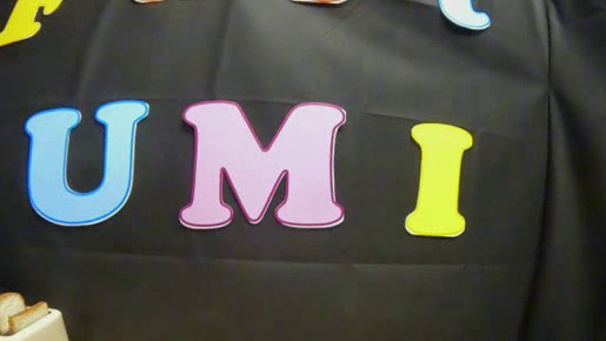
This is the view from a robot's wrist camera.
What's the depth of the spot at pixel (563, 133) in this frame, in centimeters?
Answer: About 86.1 cm.
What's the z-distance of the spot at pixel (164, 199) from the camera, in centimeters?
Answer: About 77.9 cm.
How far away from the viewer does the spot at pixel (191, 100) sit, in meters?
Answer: About 0.816 m.
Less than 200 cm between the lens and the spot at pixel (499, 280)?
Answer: Yes.
